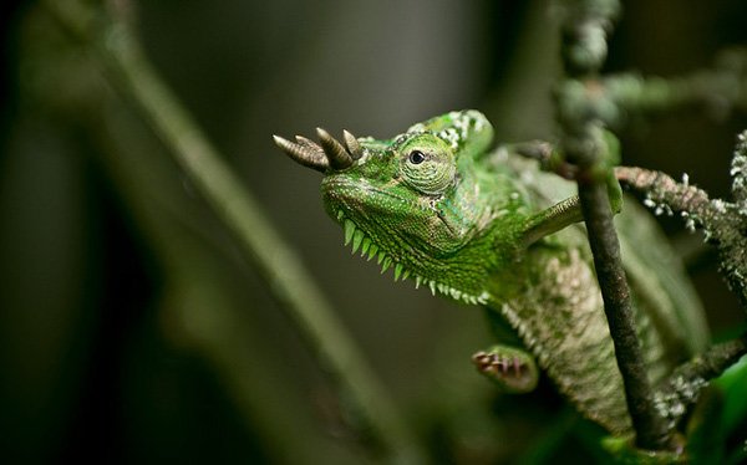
Relative to the camera, pixel (540, 313) sits at a depth of 29.4 cm.
The distance from the camera to the chameleon at (506, 255) is 29.1 cm.
In camera coordinates, pixel (543, 274) has a depth of 29.3 cm.
Pixel (661, 328) is at a depth of 30.4 cm.
Measured from the camera, pixel (507, 233) is 29.1 cm away.
The distance from the chameleon at (506, 255) to pixel (543, 274) is 1.0 cm.
Going straight from pixel (661, 328) to pixel (540, 313) covers 3.2 cm.
